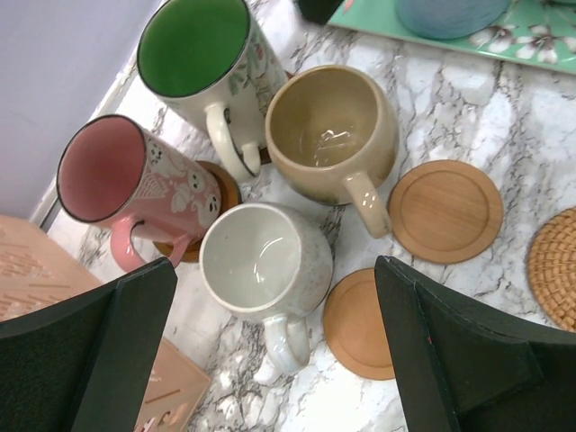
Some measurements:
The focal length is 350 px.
What's the distance to the point at 442,68 from the camera position in inches? Write numbers in words. -> Thirteen inches.
What's the distance to the point at 427,232 from the camera position in inches? Write numbers in words. -> Twelve inches.
What's the distance to the point at 234,328 from the camera position in inches? Write numbers in words. -> Thirteen inches.
